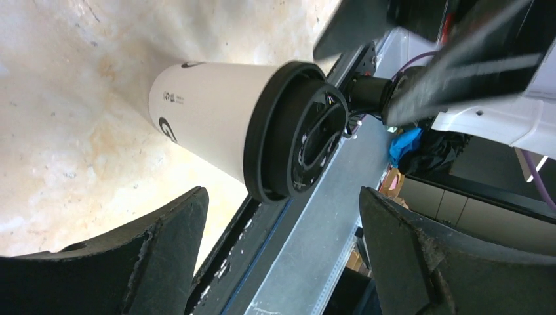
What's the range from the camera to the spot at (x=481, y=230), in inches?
146.6in from the camera.
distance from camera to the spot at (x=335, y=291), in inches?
I'd say 37.3in.
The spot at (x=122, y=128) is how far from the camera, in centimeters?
Depth: 19.9cm.
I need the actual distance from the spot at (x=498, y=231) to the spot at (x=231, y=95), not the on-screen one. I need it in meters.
Just about 4.570m.
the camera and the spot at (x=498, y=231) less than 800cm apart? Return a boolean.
true
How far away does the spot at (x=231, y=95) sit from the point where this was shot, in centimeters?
It's 15.5cm away.
